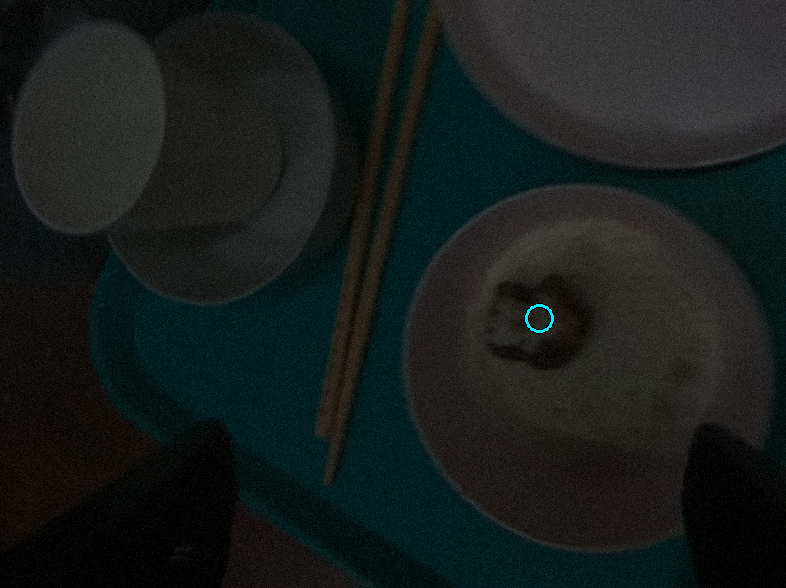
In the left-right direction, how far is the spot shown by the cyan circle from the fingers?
0.028 m to the right
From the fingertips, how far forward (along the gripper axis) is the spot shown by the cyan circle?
0.133 m
